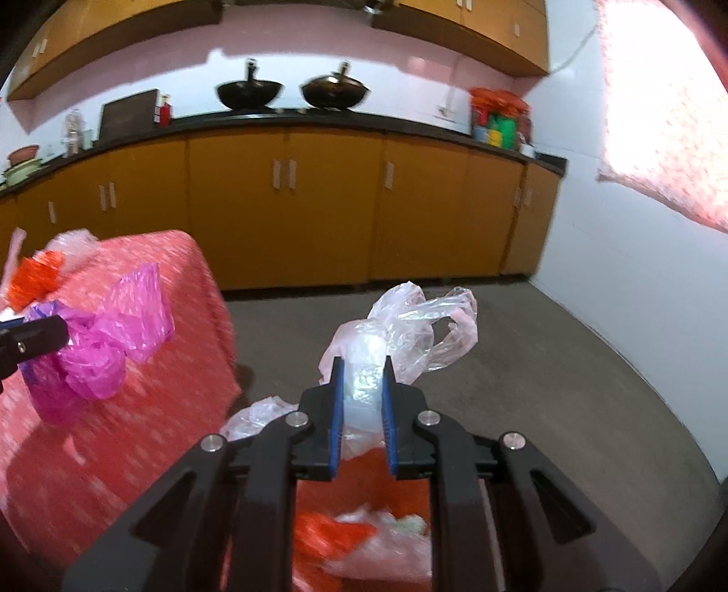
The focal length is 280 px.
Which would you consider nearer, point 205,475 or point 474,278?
point 205,475

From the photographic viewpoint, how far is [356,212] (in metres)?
1.09

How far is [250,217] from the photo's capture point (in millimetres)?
979

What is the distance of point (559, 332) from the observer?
3.789ft

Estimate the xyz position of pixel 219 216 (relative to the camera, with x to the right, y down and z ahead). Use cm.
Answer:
(-54.6, -31.1, 93.7)

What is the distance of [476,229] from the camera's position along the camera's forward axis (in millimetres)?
1295

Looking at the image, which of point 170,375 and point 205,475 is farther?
point 170,375

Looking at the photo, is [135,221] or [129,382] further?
[135,221]

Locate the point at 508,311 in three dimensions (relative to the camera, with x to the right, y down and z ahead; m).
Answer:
(0.745, 0.073, 1.288)

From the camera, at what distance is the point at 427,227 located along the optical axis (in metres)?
1.22

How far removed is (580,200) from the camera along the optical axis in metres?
1.18

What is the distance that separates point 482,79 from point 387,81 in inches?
29.36

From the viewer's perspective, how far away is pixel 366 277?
1272 mm

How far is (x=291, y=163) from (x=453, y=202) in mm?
731

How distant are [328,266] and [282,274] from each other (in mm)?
200

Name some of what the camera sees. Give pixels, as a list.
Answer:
- clear plastic bag (409,328)

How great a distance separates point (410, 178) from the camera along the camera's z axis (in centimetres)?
107.7

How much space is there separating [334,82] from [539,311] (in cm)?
154.1
